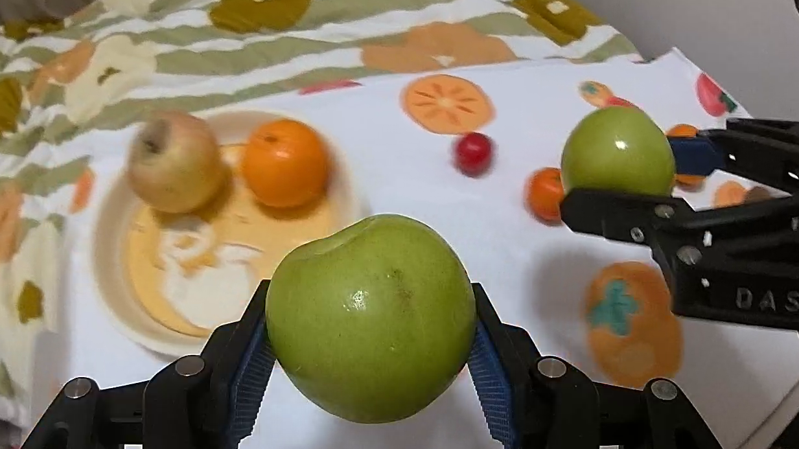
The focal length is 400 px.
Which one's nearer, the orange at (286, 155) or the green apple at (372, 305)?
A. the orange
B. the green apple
B.

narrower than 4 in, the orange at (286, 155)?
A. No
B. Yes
B.

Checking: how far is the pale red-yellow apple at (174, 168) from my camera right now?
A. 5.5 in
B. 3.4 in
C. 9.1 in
C.

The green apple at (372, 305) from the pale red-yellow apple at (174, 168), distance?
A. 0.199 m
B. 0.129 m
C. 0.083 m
A.

